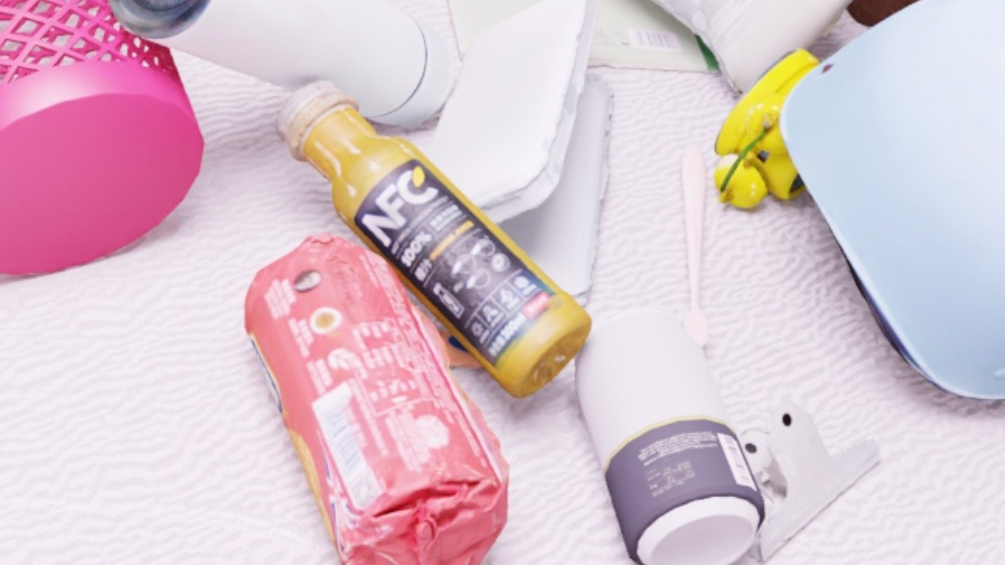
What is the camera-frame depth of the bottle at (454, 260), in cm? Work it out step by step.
Opposite edges: (290, 97), (564, 368)
Physical size across the line of sight ≈ 18.7 cm
Size in the image = √((564 − 290)² + (368 − 97)²) = 385 px
Focal length ≈ 1430 px
Depth = focal length × physical size / size in the image = 1430 × 18.7 / 385 = 69.5 cm
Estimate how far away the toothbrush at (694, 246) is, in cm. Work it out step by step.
Opposite edges: (694, 145), (694, 343)
Physical size across the line of sight ≈ 11.3 cm
Size in the image = 343 − 145 = 198 px
Depth = focal length × physical size / size in the image = 1430 × 11.3 / 198 = 81.6 cm
